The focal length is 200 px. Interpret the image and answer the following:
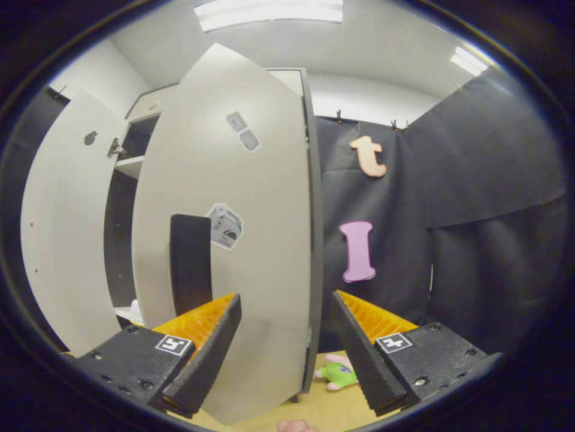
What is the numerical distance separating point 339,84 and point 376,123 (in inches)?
21.49

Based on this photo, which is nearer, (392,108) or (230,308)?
(230,308)

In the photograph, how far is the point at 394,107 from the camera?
1108 millimetres

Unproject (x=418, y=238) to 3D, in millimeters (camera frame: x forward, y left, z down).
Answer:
(858, -718, 132)

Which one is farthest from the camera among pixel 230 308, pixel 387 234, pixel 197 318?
pixel 387 234

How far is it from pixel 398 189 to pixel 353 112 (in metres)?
0.674

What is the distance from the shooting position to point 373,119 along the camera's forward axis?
1.066 metres

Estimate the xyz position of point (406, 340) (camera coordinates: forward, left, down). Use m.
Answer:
(0.062, -0.062, 0.070)

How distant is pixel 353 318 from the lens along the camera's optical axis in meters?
0.100

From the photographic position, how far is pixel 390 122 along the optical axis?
3.485ft

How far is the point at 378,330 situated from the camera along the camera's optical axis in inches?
3.27

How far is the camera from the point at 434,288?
0.750 meters

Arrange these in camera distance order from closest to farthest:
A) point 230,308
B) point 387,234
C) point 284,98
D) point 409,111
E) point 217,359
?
point 217,359
point 230,308
point 284,98
point 387,234
point 409,111

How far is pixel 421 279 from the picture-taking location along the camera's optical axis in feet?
2.650

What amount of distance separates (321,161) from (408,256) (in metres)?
0.751

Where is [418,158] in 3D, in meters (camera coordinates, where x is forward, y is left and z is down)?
(0.911, -0.801, -0.401)

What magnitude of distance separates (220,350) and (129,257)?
0.534 meters

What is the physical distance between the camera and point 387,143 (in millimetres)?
1010

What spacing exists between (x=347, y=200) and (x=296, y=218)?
27.46 inches

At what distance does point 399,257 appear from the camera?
0.856 m

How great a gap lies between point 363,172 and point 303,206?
795 millimetres
